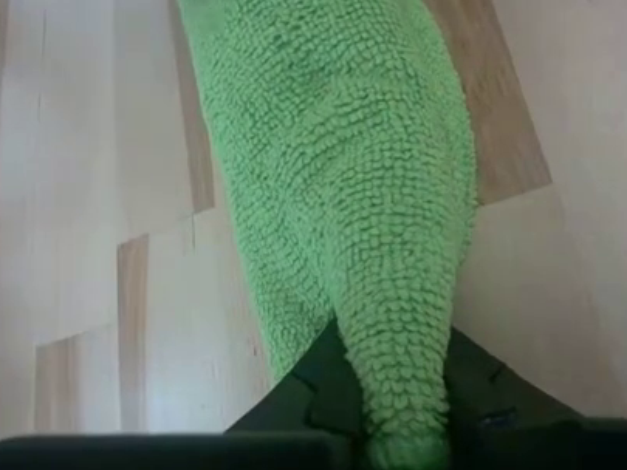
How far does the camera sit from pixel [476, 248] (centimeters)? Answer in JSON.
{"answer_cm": 10.3}
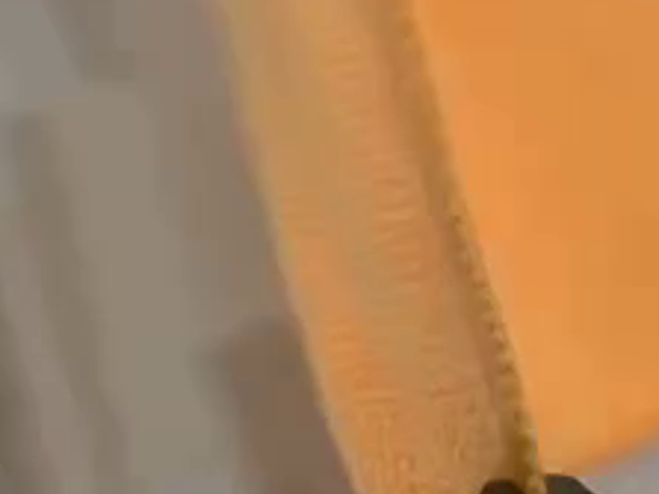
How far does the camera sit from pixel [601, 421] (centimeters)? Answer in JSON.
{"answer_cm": 27.8}
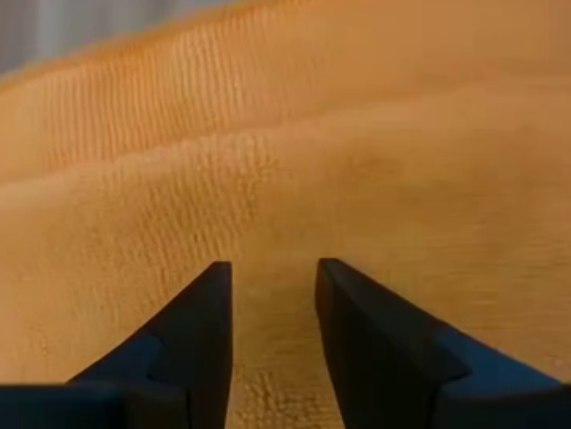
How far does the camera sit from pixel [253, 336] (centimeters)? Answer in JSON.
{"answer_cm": 12.0}
